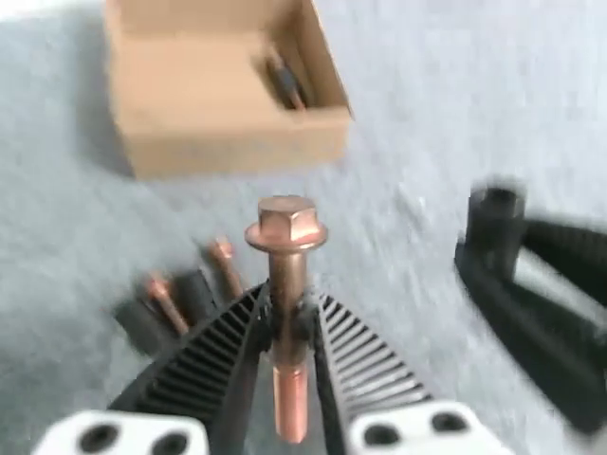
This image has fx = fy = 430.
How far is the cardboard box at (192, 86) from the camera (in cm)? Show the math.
Physical span ≈ 15.5 cm
Edges: (110, 90), (339, 79)
Span in pixels = sqrt((339 - 110)^2 + (90 - 79)^2) = 229 px
Distance from the camera = focal length * physical span / span in pixels = 430 * 15.5 / 229 = 29.1 cm
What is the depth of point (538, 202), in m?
0.333
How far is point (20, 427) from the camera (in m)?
0.226
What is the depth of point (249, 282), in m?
0.278
